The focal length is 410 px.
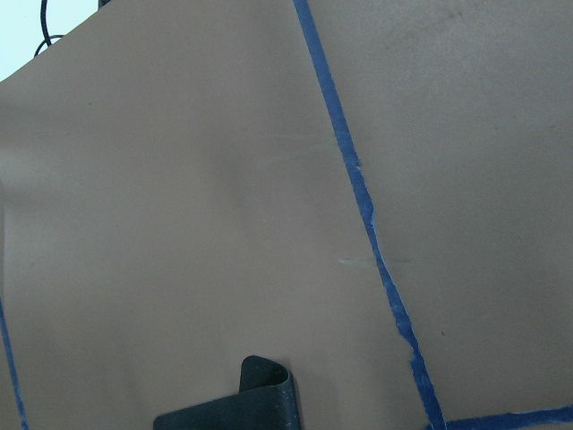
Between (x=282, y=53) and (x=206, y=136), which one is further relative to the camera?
(x=206, y=136)

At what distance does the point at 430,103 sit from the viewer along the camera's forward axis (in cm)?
26.6

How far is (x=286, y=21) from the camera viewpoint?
30.7cm

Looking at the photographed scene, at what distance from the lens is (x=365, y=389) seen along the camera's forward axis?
0.281 metres

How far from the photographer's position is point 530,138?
0.244 meters

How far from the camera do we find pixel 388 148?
277 millimetres

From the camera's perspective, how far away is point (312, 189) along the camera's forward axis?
0.298 m

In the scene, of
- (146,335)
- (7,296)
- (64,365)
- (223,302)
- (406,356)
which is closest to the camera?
(406,356)

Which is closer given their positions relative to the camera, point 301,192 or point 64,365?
point 301,192

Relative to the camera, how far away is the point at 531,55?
24.4cm

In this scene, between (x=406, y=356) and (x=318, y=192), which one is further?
(x=318, y=192)

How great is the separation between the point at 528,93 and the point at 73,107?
380 millimetres

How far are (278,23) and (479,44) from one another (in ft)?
0.464

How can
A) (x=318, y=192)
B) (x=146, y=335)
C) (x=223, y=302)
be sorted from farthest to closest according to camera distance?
1. (x=146, y=335)
2. (x=223, y=302)
3. (x=318, y=192)

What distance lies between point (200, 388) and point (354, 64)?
10.83 inches

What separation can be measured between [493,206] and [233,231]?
0.603 ft

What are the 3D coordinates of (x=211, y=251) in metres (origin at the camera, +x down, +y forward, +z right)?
(0.030, 0.332, -0.061)

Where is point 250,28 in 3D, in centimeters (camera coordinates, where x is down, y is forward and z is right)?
(-14.3, 32.0, -2.9)

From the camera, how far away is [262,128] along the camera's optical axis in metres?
0.315

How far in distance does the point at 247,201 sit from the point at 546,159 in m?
0.199

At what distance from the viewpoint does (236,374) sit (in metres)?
0.322

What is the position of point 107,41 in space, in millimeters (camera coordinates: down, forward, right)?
(-158, 379, -165)

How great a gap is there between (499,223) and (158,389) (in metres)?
0.295
